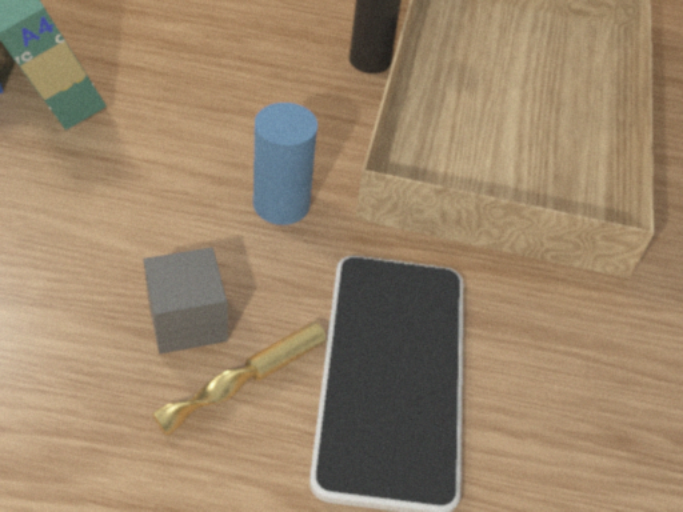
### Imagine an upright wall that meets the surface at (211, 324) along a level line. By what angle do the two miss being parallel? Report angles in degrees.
0

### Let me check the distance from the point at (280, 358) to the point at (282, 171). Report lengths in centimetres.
10.1

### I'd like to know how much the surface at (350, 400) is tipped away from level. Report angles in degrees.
0

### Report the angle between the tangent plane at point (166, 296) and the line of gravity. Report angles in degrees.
90

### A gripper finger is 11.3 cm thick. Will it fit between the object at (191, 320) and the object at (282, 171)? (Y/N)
N

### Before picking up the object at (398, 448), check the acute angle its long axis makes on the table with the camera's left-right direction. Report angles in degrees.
85

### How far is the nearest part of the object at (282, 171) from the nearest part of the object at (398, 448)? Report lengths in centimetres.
3.9

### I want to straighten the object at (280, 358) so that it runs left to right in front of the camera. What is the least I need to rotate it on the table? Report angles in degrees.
38

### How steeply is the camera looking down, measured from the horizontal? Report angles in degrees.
50

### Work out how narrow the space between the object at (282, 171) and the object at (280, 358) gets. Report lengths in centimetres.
7.3

